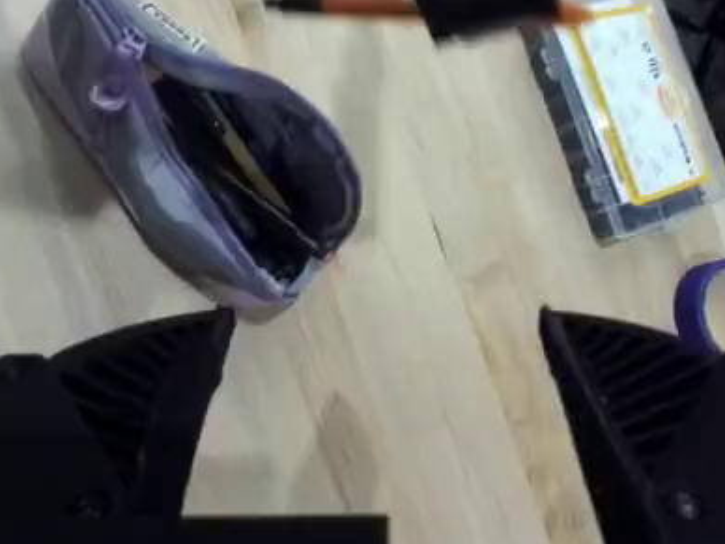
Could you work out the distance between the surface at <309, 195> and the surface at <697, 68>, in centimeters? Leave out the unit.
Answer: 146.1
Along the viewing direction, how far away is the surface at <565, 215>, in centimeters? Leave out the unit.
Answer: 54.5
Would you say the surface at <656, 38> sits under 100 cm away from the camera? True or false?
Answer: true
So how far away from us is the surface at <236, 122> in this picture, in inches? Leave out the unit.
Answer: 16.7
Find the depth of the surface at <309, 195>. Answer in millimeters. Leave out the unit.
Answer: 418
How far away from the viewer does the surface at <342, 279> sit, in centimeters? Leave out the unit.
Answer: 46.5
